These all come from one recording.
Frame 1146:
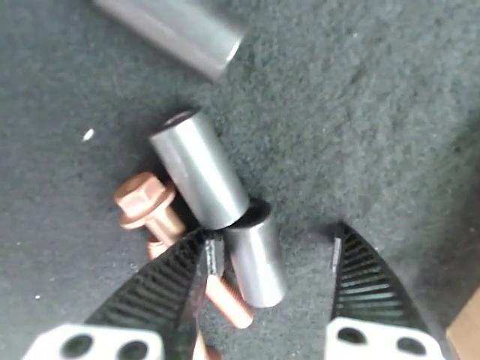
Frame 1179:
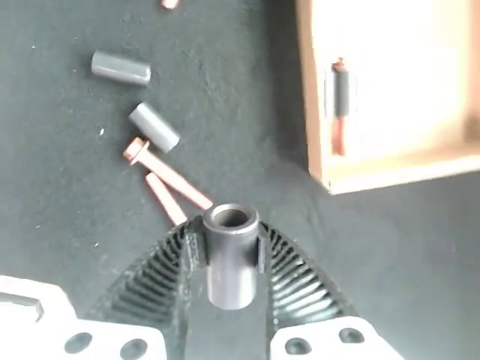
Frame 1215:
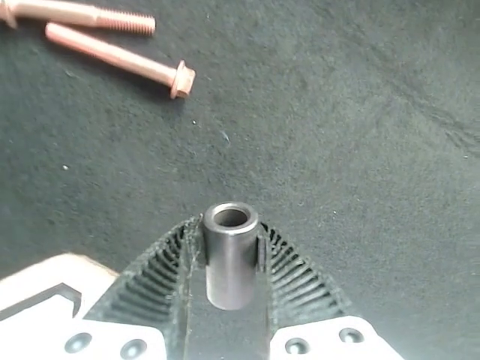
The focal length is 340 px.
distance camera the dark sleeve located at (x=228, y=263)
Roughly 11.9 centimeters.
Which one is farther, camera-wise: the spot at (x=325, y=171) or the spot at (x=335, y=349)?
The spot at (x=325, y=171).
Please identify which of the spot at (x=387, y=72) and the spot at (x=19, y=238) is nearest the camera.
The spot at (x=19, y=238).
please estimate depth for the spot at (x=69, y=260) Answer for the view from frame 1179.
Roughly 26.1 centimeters.
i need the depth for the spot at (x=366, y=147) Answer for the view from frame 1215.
Roughly 24.1 centimeters.
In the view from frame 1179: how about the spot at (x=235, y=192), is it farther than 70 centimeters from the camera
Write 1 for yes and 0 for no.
0
